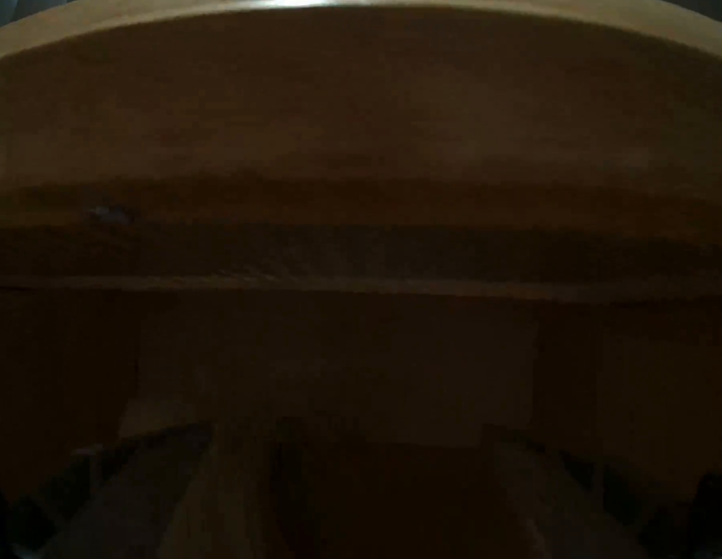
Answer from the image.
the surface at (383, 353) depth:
35.1 cm
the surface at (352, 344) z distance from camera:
35.2 cm
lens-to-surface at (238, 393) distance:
34.6 cm
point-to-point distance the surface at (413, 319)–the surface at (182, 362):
21.8 cm
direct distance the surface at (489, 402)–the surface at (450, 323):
8.0 cm
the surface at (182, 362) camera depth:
34.8 cm
